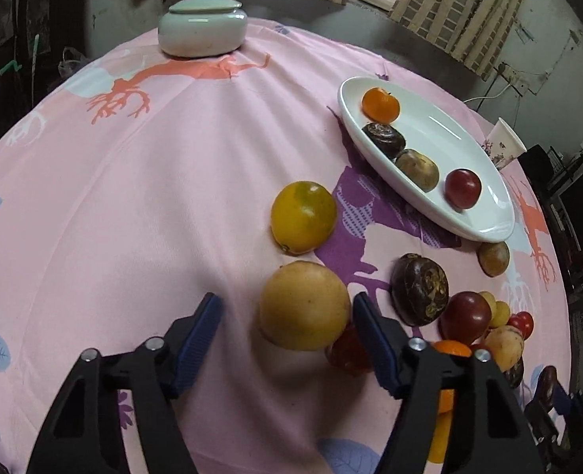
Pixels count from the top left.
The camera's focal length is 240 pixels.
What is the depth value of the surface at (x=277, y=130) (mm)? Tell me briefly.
197 mm.
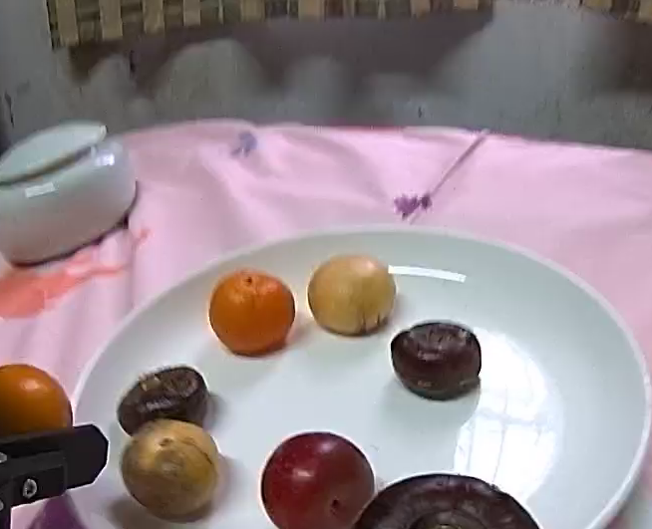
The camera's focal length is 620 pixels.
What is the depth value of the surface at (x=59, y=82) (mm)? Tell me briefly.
1368 mm.
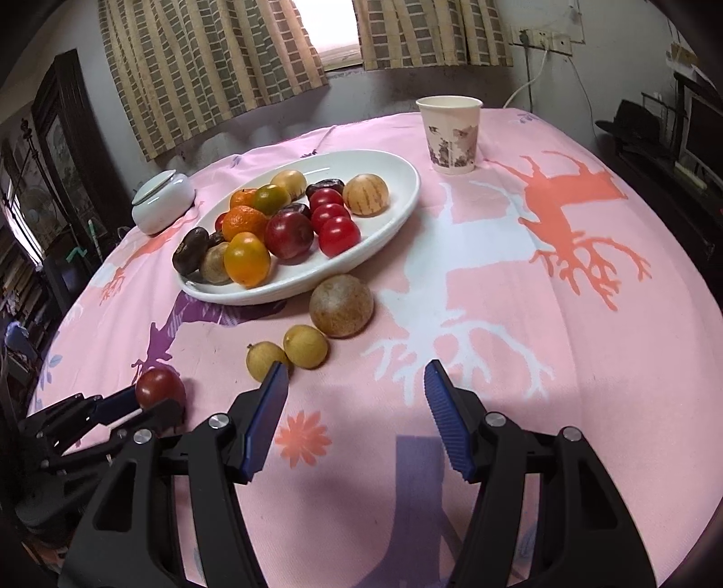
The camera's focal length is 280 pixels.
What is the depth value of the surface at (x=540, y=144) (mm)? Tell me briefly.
278 mm.
